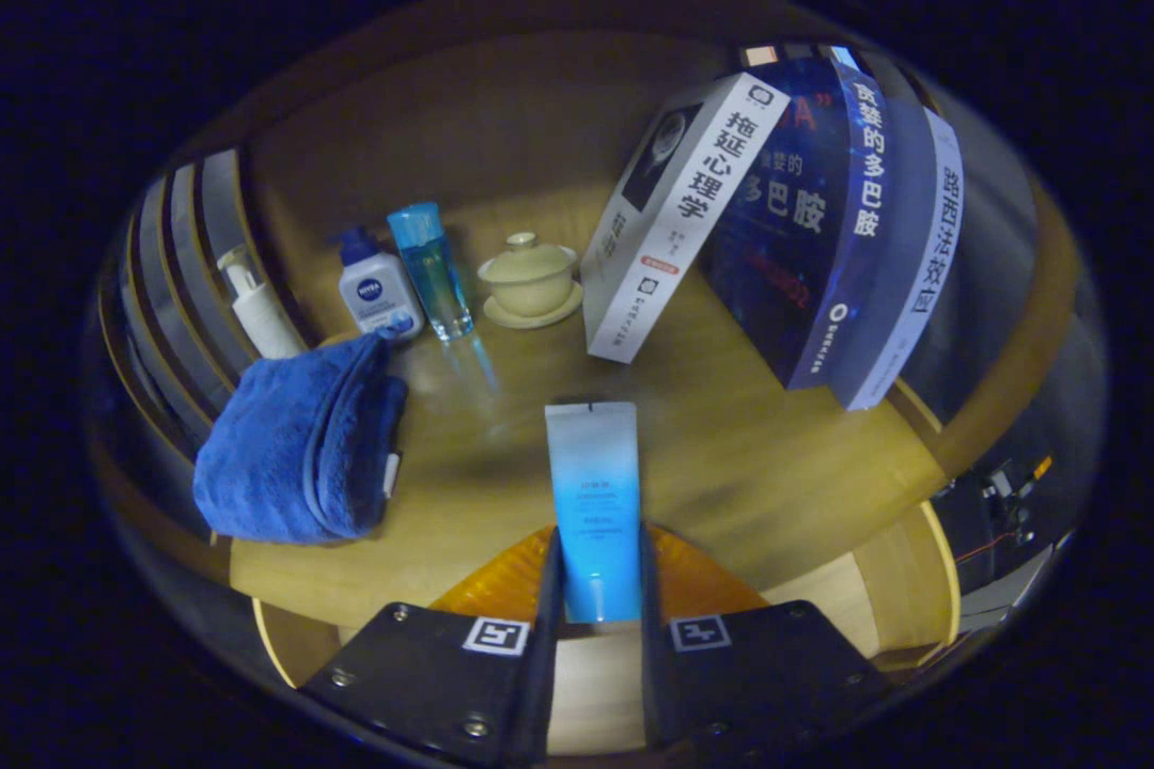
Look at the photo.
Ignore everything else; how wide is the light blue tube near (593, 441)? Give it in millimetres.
~35 mm.
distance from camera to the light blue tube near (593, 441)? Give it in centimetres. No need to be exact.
~14 cm.
